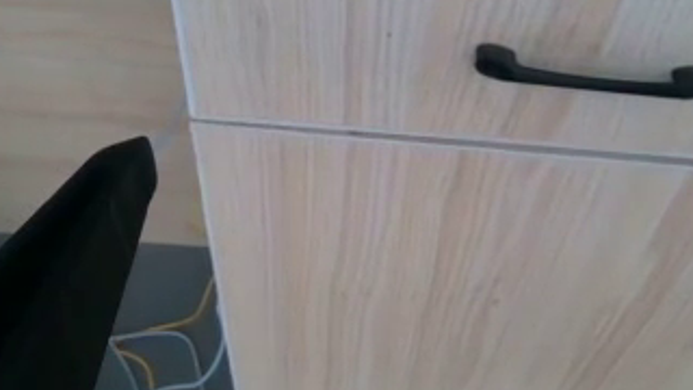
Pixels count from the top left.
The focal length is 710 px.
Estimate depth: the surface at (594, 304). about 55.6 centimetres
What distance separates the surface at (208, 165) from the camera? about 45.5 centimetres
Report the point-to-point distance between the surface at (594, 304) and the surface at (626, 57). about 24.4 centimetres
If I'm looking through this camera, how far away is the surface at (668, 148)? about 42.2 centimetres
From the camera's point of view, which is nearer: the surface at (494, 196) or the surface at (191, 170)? the surface at (494, 196)
